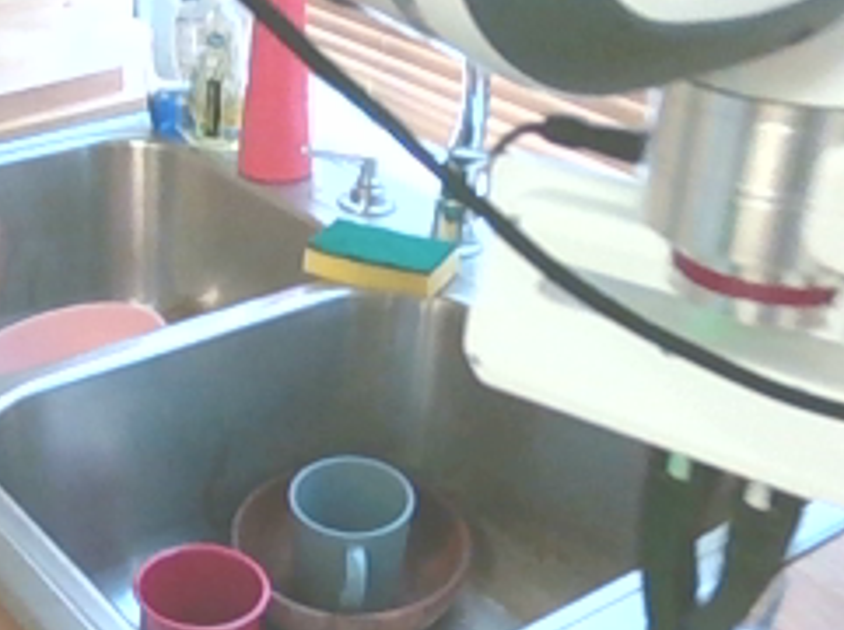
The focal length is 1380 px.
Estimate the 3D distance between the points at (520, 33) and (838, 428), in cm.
17.4
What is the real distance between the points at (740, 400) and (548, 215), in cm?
8.9
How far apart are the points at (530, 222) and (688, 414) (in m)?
0.084
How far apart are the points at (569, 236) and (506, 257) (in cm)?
2.8
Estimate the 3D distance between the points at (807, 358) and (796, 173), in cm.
6.7
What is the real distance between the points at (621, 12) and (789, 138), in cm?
8.8
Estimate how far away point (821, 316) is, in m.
0.412
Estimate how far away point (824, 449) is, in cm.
42.7
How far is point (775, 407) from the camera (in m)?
0.433
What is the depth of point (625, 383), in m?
0.469
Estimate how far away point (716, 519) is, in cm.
47.3
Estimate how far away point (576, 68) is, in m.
0.327
